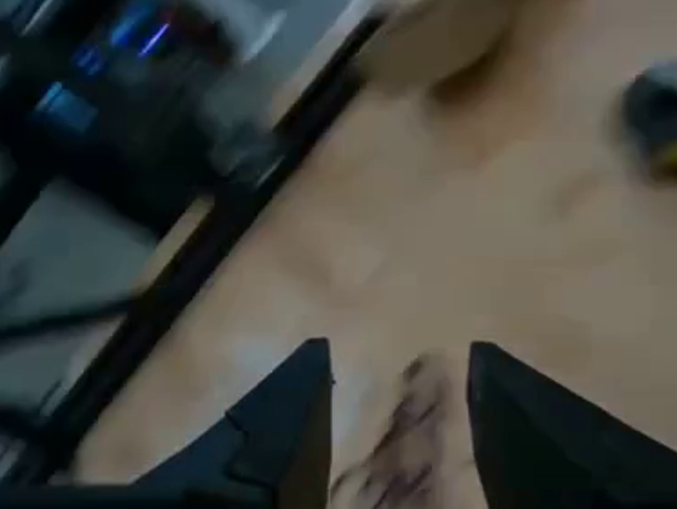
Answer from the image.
Estimate how far from the lens the surface at <492, 389> is.
1: 4.2cm 2: 17.9cm 3: 8.6cm
Answer: 3
Need depth of the surface at <663, 69> from the camera.
1: 22.0cm 2: 54.4cm 3: 34.6cm
Answer: 3
Can you tell how far the surface at <40, 120> is from the camera?
1: 13.4cm 2: 25.4cm 3: 47.9cm 4: 90.5cm
Answer: 4
Distance between the surface at <454, 264> and the surface at <585, 362> please
1: 3.9cm 2: 12.9cm 3: 7.1cm 4: 23.5cm
Answer: 2
